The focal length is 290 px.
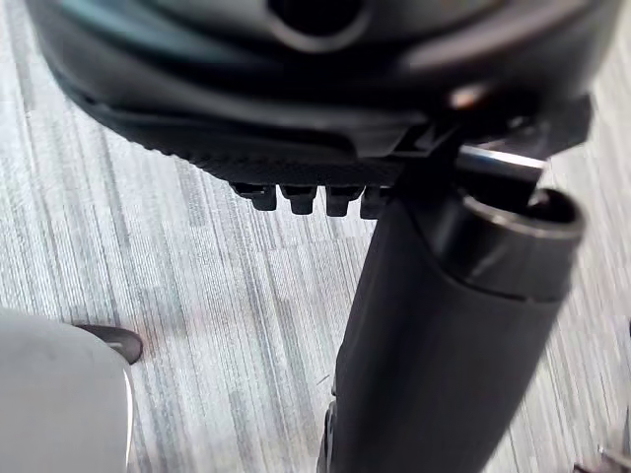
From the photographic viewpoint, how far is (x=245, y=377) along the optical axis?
55.6 cm

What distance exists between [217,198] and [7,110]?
337mm

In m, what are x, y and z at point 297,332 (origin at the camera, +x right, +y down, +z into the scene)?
(-0.061, 0.168, 0.607)

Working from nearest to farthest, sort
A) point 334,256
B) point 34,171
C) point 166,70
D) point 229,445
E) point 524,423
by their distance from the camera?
point 166,70
point 34,171
point 229,445
point 334,256
point 524,423

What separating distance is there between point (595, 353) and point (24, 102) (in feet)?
6.223

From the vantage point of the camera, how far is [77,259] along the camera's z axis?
472 mm

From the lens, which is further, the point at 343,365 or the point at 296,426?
the point at 296,426

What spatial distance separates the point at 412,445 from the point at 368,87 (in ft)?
0.200

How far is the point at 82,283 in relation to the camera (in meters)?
0.472

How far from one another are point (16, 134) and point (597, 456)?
1.995 metres

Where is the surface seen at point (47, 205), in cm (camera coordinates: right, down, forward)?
(-44.1, -7.4, 46.2)

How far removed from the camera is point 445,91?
4.0 centimetres

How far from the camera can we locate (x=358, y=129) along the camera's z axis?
0.148ft

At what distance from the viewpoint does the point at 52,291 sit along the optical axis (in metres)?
0.456

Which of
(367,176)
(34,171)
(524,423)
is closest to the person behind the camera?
(367,176)

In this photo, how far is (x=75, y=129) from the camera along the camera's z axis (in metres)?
0.484

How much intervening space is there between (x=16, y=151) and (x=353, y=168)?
2.113 ft

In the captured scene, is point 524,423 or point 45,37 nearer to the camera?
point 45,37

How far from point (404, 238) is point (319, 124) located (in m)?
0.022

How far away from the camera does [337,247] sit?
0.669 meters

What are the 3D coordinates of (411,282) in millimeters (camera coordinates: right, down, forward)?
(14, 5, 47)

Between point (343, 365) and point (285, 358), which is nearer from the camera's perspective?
point (343, 365)

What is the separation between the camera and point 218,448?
0.524 m
